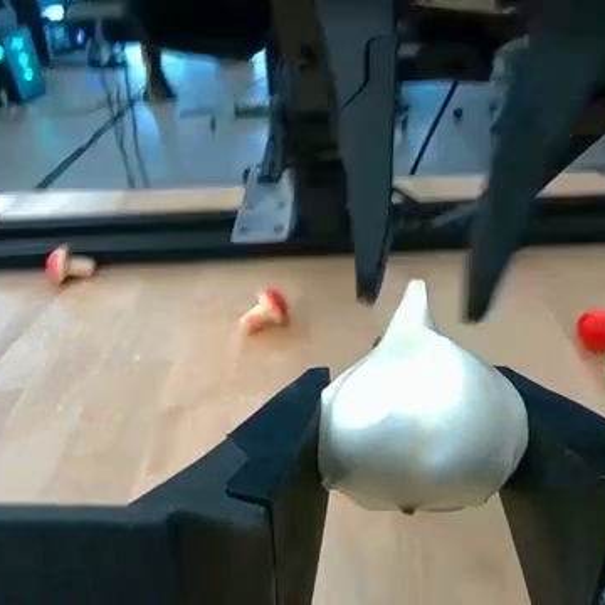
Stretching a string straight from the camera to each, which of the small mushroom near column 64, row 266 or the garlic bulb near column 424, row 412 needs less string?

the garlic bulb

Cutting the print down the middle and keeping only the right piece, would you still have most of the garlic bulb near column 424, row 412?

yes

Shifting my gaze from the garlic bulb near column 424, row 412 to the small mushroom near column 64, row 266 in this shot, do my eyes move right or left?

left

